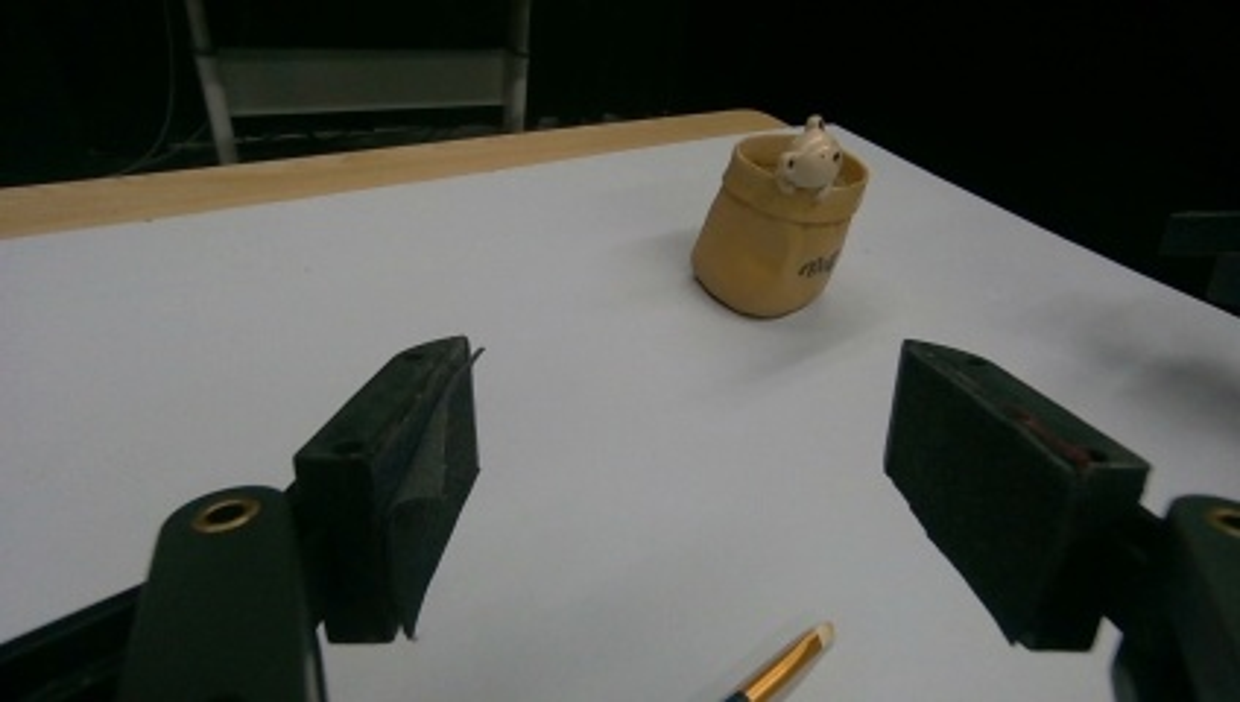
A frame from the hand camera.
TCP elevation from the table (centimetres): 12.0
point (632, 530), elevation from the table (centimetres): 0.0
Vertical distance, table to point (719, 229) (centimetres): 4.0
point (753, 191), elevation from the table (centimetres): 6.8
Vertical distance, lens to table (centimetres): 19.5
